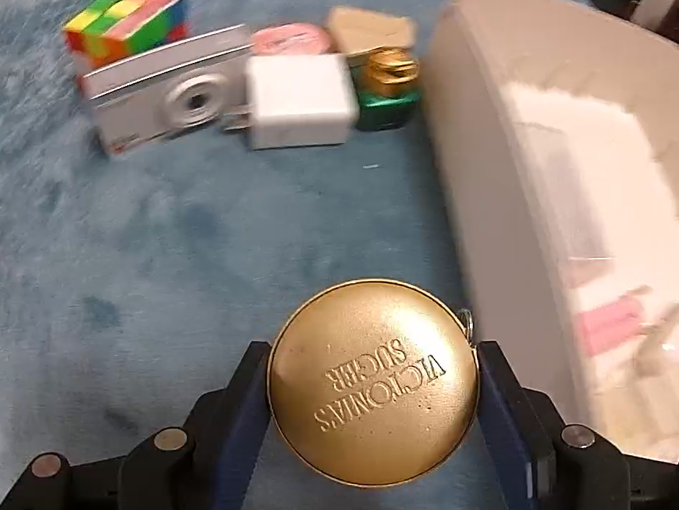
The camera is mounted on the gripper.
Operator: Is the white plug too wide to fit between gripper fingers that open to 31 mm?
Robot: Yes.
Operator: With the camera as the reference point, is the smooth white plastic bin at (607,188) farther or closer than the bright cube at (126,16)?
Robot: Farther.
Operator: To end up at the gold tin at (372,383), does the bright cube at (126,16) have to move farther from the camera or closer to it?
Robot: Closer.
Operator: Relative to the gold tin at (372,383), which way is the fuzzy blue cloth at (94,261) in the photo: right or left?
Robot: Left.
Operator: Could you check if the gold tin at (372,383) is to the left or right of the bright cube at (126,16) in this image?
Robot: Right.
